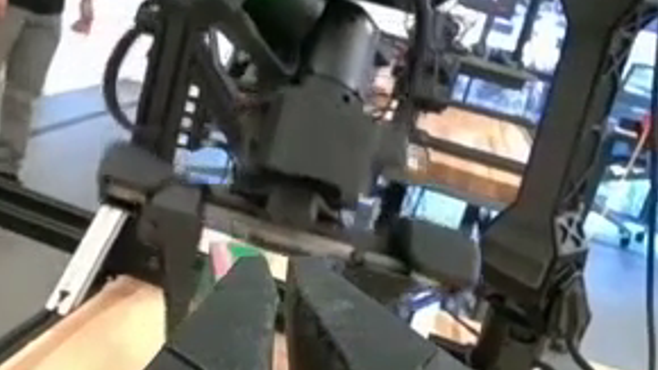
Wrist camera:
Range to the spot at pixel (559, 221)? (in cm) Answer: 61.4
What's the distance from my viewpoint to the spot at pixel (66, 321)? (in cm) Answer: 60.1
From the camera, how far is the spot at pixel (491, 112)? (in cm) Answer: 233.7
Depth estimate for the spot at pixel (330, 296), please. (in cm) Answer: 9.1
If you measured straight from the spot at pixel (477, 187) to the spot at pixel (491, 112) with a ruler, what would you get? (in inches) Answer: 29.0
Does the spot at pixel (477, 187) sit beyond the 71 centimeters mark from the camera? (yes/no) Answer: Yes
